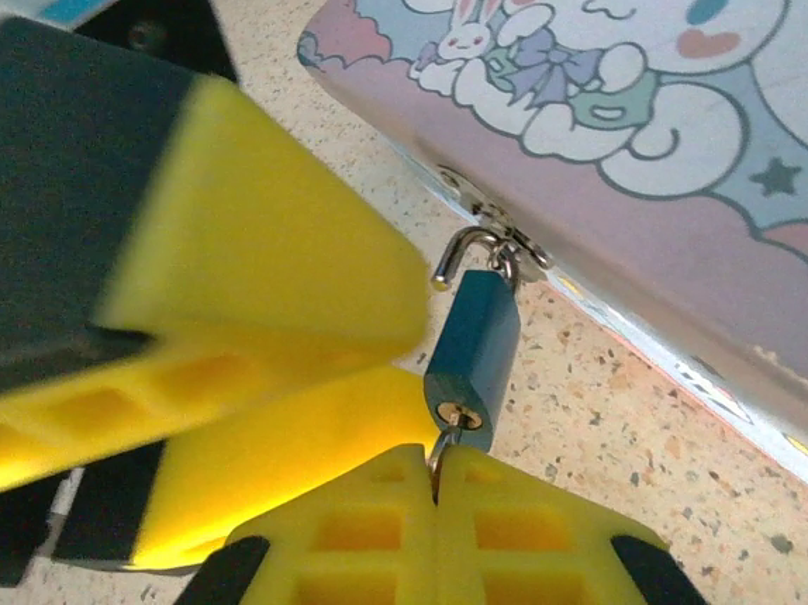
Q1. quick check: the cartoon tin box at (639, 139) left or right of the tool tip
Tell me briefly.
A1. From what I can see, right.

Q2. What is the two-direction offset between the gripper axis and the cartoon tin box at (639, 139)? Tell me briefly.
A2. Go 3.1 cm to the right and 5.3 cm up.

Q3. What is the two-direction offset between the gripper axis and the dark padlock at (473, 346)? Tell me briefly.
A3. You'd move 0.6 cm to the right and 2.1 cm up.

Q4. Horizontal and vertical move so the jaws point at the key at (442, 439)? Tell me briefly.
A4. It needs 0.1 cm to the right and 0.3 cm up.

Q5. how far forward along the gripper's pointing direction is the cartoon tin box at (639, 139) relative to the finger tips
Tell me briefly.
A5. Approx. 1.7 cm.

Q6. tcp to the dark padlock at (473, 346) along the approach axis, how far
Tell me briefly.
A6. That'd be 0.8 cm.

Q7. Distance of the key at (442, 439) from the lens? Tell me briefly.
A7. About 9.7 cm.

